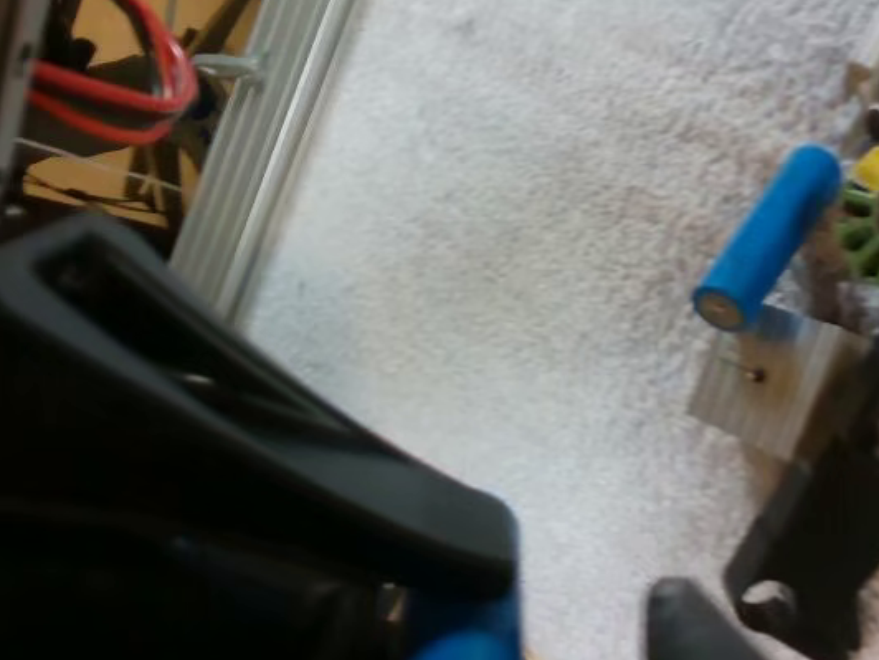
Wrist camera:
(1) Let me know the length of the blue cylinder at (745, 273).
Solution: 5.8 cm.
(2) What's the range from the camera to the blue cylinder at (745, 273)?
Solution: 27.2 cm.
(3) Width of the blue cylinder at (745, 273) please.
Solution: 1.6 cm.
